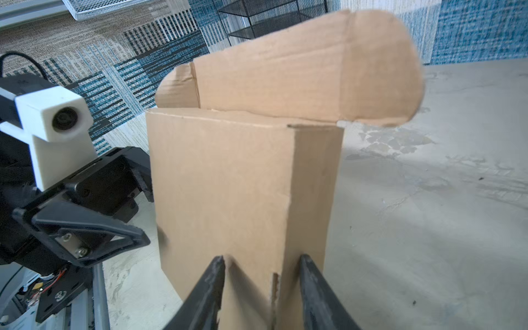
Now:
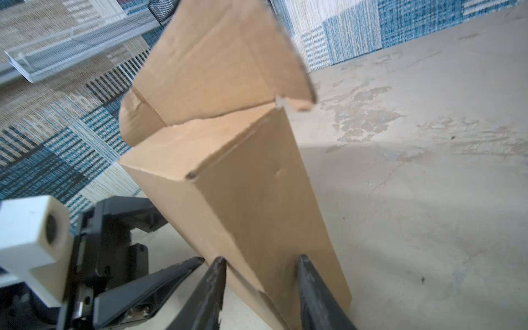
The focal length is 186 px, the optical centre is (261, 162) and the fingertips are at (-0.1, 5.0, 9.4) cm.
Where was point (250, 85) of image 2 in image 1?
[322, 102]
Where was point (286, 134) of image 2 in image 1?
[338, 148]
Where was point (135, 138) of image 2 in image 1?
[166, 103]
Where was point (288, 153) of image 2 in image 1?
[334, 163]
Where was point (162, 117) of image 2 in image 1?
[201, 99]
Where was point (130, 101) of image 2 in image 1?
[183, 71]
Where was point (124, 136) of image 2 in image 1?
[159, 96]
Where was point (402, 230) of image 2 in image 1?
[405, 254]
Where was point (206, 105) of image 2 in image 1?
[264, 104]
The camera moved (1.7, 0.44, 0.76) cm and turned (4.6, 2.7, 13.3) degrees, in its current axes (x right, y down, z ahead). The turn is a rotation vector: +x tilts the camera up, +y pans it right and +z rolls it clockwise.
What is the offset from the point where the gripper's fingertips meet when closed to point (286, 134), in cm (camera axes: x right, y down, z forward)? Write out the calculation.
Same point in image 1: (338, 148)
Lens distortion: small
Corrected for the turn = (338, 148) rotated by (-4.6, -2.7, -13.3) degrees = (324, 147)
Parallax in x = 324 - 286 = 38 px
Pixels from centre = 324 - 261 = 63 px
Depth = (focal length * move right - pixels from centre * move ahead) / parallax = (186 * 1.7 - 63 * 0.76) / 38 = (316.2 - 47.88) / 38 = 268.32 / 38 = 7.1 cm
Right of the camera = (x - centre x) * depth / focal length = (286 - 261) * 7.1 / 186 = 1.0 cm
Down from the camera = (y - centre y) * depth / focal length = (134 - 162) * 7.1 / 186 = -1.1 cm
From the fingertips = (right, down, depth) - fingertips = (1.0, -1.1, 7.1) - (-0.1, 5.0, 9.4) = (1.1, -6.1, -2.3) cm
Between the fingers? no
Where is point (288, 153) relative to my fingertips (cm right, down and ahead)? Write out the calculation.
Same point in image 1: (334, 163)
Lens distortion: small
Corrected for the turn = (334, 163) rotated by (-4.6, -2.7, -13.3) degrees = (324, 162)
Parallax in x = 324 - 288 = 36 px
Pixels from centre = 324 - 261 = 63 px
Depth = (focal length * move right - pixels from centre * move ahead) / parallax = (186 * 1.7 - 63 * 0.76) / 36 = (316.2 - 47.88) / 36 = 268.32 / 36 = 7.5 cm
Right of the camera = (x - centre x) * depth / focal length = (288 - 261) * 7.5 / 186 = 1.1 cm
Down from the camera = (y - centre y) * depth / focal length = (153 - 162) * 7.5 / 186 = -0.4 cm
From the fingertips = (right, down, depth) - fingertips = (1.1, -0.4, 7.5) - (-0.1, 5.0, 9.4) = (1.2, -5.4, -1.9) cm
Between the fingers? no
